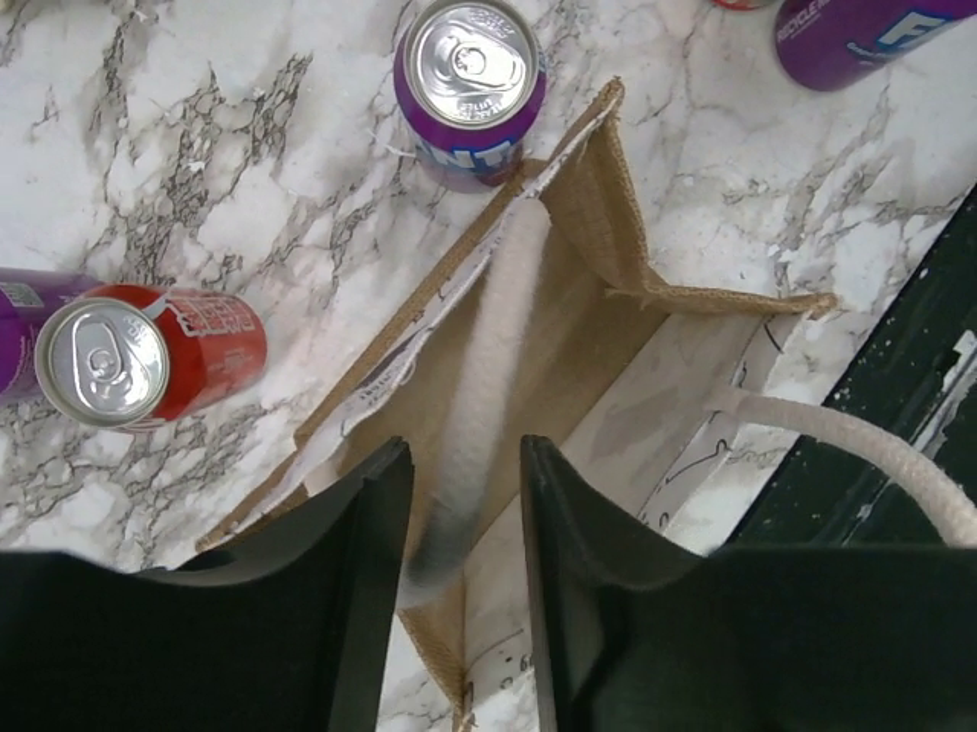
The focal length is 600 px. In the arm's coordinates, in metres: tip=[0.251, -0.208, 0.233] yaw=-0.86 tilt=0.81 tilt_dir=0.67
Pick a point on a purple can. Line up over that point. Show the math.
Purple can: at (19, 305)
Where the gripper would land: (465, 448)
Gap right in the image ≈ -0.194 m
Gap up in the image ≈ 0.043 m
Image right, in the arm's axes = (cos(yaw), sin(yaw)) = (cos(-0.86), sin(-0.86)) = (0.652, -0.758)
Image up, in the arm's axes = (-sin(yaw), cos(yaw)) = (0.758, 0.652)
Move = gap right × image right + gap up × image up = -0.194 × (0.652, -0.758) + 0.043 × (0.758, 0.652) = (-0.094, 0.175) m
Target = tip + move = (0.251, -0.208) + (-0.094, 0.175) = (0.157, -0.033) m
Distance to move = √((-0.094)² + 0.175²) = 0.199 m
Lined up already (within 0.02 m)? 0.199 ≥ 0.02, so no
